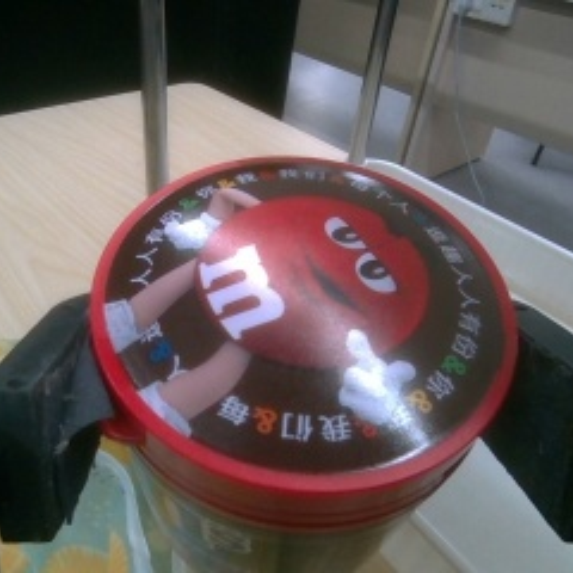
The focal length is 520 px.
In the real world, how wide is the red lid, in centimetres? Answer in a sentence.
The real width of the red lid is roughly 6.3 centimeters.
